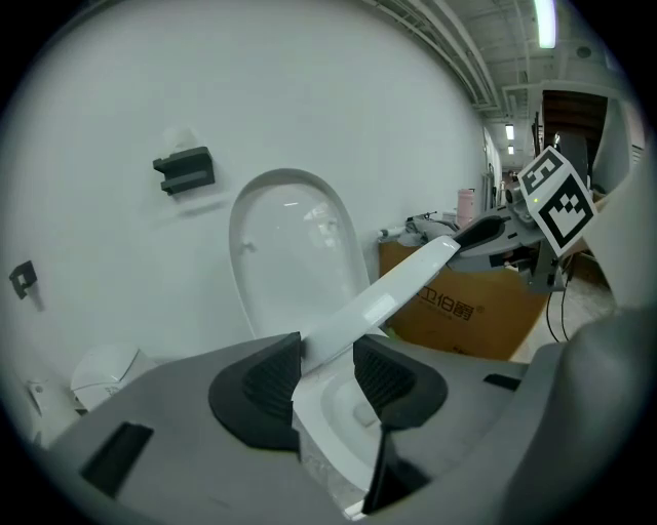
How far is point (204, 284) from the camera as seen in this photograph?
1.571 ft

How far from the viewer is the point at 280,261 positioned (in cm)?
40.3

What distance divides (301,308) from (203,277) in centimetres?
38.2

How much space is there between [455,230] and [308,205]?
2.045 feet

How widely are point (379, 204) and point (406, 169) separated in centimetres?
33.2

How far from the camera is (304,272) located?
1.442 feet

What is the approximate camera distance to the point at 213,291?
19.65 inches

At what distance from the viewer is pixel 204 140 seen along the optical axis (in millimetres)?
348

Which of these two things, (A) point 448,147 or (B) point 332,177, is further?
(A) point 448,147

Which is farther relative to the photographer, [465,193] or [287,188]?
[465,193]

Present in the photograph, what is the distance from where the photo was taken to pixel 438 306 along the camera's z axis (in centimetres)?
61.8

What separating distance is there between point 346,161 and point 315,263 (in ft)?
1.631

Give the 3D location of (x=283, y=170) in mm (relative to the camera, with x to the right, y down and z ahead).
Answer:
(-112, -228, 352)

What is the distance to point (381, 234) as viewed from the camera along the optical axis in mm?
744

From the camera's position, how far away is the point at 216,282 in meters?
0.499

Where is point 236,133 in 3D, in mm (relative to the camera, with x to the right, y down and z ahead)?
(-311, -431, 391)

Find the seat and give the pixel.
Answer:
(411, 283)

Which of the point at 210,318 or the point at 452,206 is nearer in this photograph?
the point at 210,318
